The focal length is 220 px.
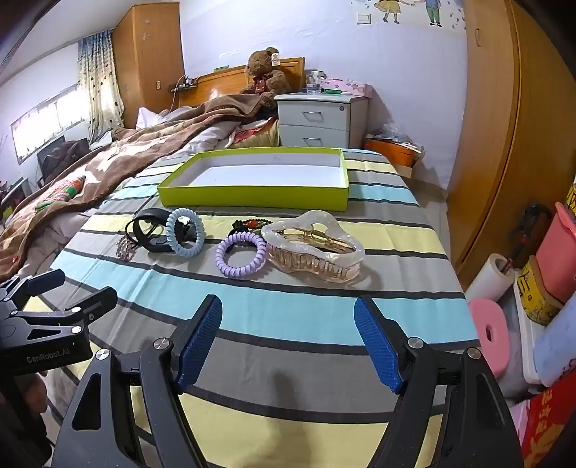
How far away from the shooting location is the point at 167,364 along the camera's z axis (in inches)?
2.48

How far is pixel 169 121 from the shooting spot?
123.9 centimetres

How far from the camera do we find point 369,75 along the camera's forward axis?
3.376ft

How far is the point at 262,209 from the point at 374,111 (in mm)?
1326

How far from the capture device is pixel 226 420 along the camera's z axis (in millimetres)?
105

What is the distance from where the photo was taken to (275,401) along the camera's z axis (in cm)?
11.7

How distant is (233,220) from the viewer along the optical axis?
0.267 metres

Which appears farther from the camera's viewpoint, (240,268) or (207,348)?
(240,268)

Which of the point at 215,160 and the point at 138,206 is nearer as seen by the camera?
the point at 138,206

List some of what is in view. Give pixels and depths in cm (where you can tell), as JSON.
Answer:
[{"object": "teddy bear", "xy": [266, 73], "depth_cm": 106.0}, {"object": "lilac tie", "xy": [240, 255]}, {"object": "white nightstand", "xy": [317, 120], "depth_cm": 96.8}]

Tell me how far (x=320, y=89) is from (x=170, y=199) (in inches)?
45.14

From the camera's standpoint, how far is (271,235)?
18.6 cm

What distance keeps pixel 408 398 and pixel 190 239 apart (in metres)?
0.253

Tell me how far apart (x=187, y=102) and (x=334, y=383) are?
8.200 ft

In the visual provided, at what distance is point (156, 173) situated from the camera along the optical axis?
1.423ft

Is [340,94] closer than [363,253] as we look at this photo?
No

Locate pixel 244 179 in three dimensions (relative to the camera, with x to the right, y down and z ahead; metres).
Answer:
(-0.070, -0.104, 0.353)

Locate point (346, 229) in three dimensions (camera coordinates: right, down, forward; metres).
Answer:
(0.067, -0.013, 0.242)
